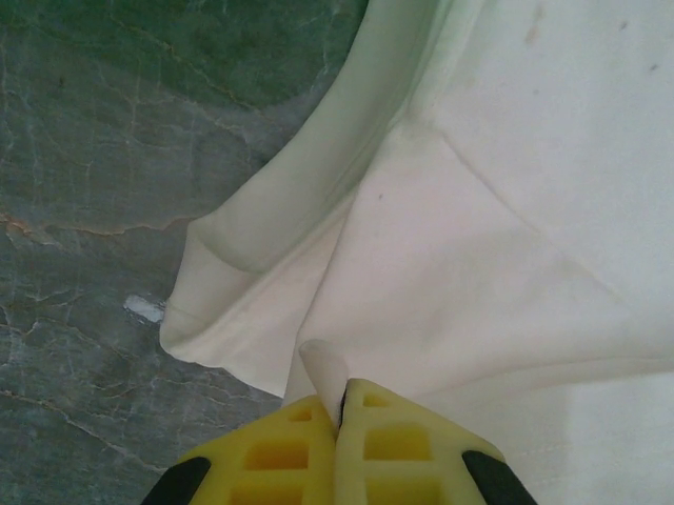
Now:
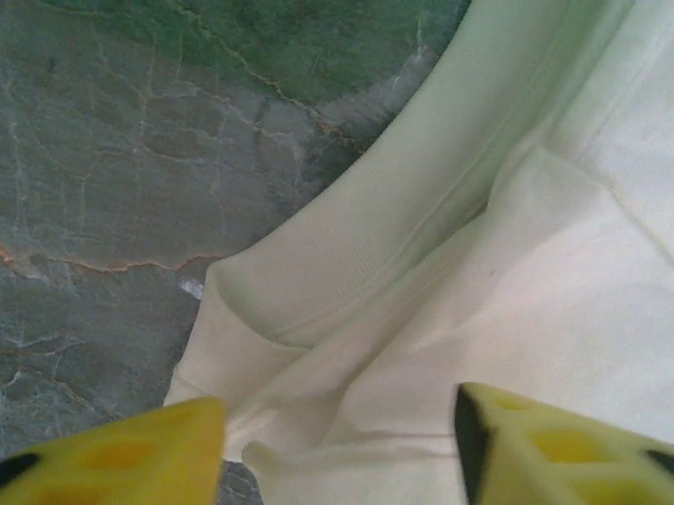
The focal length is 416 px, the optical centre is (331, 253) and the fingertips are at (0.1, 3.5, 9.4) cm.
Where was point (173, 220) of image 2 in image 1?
[158, 192]
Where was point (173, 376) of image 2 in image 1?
[166, 306]
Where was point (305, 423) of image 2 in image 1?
[258, 335]
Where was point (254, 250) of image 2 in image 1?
[221, 208]
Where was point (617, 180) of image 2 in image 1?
[448, 133]
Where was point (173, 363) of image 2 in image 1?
[164, 299]
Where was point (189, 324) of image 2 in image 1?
[174, 269]
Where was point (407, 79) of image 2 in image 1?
[319, 86]
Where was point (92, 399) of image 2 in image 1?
[98, 338]
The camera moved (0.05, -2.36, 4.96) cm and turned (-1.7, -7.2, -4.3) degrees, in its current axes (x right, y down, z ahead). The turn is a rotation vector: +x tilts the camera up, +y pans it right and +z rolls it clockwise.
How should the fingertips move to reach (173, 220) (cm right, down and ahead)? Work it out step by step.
Same point in image 1: (158, 192)
Lens distortion: small
Without the rotation = (158, 192) rotated by (1.7, 7.2, 4.3) degrees = (221, 172)
Shift in x = 221 - 173 = 48 px
Pixels from centre = 221 - 331 = -110 px
Depth = (focal length * move right - pixels from centre * move ahead) / shift = (416 * 0.05 - (-110) * 4.96) / 48 = (20.8 - (-545.6)) / 48 = 566.4 / 48 = 11.8 cm
Right of the camera = (x - centre x) * depth / focal length = (173 - 331) * 11.8 / 416 = -4.5 cm
Down from the camera = (y - centre y) * depth / focal length = (220 - 253) * 11.8 / 416 = -0.9 cm
Offset = (right, down, depth) - fingertips = (-4.5, -0.9, 11.8) - (0.1, 3.5, 9.4) = (-4.6, -4.4, 2.4) cm
If I closed now, would that point be between the fingertips? no
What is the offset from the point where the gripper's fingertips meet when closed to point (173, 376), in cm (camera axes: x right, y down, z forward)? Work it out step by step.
Same point in image 1: (166, 306)
Lens distortion: small
Without the rotation = (166, 306) rotated by (1.7, 7.2, 4.3) degrees = (221, 282)
Shift in y = 282 - 376 = -94 px
Pixels from centre = 282 - 253 = 29 px
Depth = (focal length * move down - pixels from centre * move ahead) / shift = (416 * (-2.36) - 29 * 4.96) / (-94) = (-981.76 - 143.84) / (-94) = -1125.6 / (-94) = 12.0 cm
Right of the camera = (x - centre x) * depth / focal length = (173 - 331) * 12.0 / 416 = -4.6 cm
Down from the camera = (y - centre y) * depth / focal length = (376 - 253) * 12.0 / 416 = 3.5 cm
Offset = (right, down, depth) - fingertips = (-4.6, 3.5, 12.0) - (0.1, 3.5, 9.4) = (-4.7, 0.0, 2.6) cm
If I closed now, would that point be between the fingertips? no
